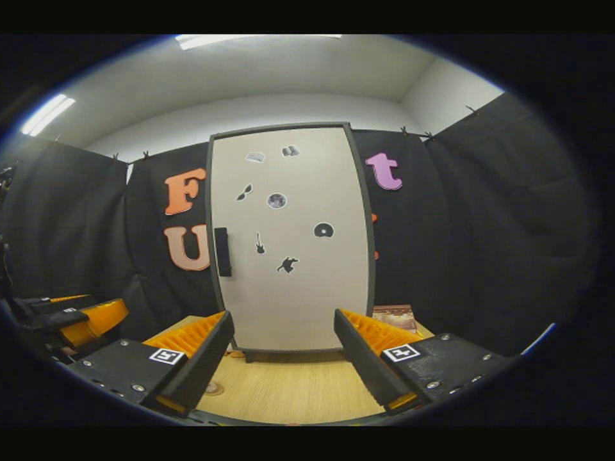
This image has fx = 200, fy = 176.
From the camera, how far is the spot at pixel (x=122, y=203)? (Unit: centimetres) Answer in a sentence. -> From the look of it, the spot at pixel (x=122, y=203) is 75.5cm from the camera.
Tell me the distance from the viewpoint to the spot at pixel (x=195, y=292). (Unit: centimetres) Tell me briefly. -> The depth of the spot at pixel (x=195, y=292) is 100.0cm.
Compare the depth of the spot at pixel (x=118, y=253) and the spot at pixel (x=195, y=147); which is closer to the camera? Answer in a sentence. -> When the spot at pixel (x=118, y=253) and the spot at pixel (x=195, y=147) are compared by distance to the camera, the closer is the spot at pixel (x=118, y=253).
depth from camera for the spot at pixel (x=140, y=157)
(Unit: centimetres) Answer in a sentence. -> The distance from the camera to the spot at pixel (x=140, y=157) comes out to 83.0cm.
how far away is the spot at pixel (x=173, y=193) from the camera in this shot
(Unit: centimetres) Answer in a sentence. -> Seen from the camera, the spot at pixel (x=173, y=193) lies at a depth of 95.5cm.
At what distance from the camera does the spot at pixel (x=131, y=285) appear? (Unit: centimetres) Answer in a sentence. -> The image puts the spot at pixel (x=131, y=285) at a depth of 76.2cm.
